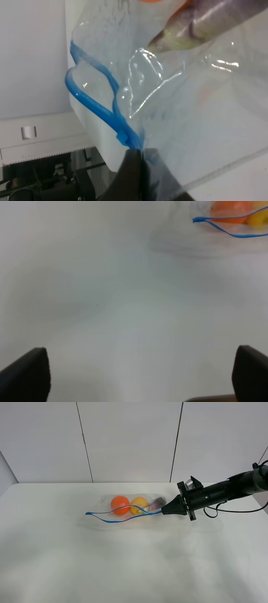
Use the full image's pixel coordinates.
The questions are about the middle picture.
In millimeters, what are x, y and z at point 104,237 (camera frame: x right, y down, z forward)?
(-48, -101, 412)

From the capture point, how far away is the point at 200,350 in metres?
0.350

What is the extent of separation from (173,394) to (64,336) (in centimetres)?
16.2

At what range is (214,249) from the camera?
0.420 meters

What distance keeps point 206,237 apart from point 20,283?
11.92 inches

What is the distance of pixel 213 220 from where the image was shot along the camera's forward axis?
450mm

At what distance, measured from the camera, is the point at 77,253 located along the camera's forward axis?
0.398m

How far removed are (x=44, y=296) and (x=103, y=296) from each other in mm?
84

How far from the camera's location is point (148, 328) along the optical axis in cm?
36.0

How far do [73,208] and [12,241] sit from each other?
0.111 m

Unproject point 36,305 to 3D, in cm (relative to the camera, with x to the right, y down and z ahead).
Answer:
(-13.8, 0.7, 36.4)

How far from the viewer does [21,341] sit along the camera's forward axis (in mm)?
341

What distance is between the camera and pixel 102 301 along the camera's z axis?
14.61 inches

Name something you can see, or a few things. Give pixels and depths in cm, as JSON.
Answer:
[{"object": "strip", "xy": [240, 236], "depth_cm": 43.6}]

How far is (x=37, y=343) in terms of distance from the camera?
13.38 inches
